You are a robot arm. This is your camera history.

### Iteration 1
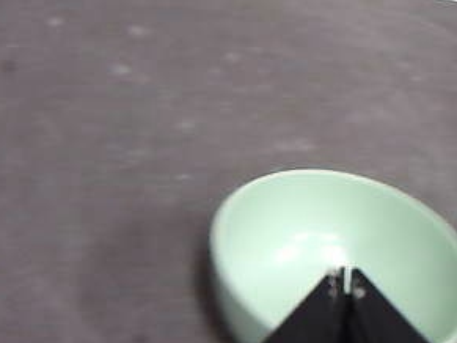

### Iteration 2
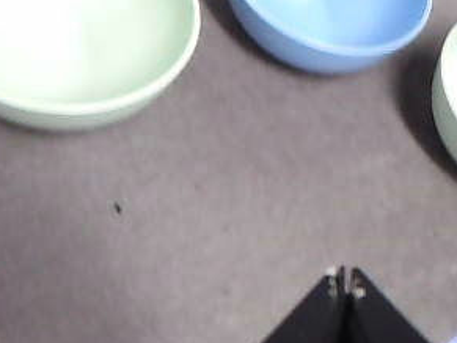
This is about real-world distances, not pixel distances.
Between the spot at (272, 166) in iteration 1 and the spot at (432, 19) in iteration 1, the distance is 0.42 m.
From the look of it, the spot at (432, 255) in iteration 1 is 0.38 m from the camera.
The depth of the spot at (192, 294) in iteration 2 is 0.37 m.
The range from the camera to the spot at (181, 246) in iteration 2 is 0.39 m.
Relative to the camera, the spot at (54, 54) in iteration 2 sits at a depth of 0.42 m.
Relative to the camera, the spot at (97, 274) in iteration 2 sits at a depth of 0.37 m.
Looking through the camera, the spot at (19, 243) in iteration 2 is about 0.37 m away.
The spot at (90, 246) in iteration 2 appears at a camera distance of 0.38 m.
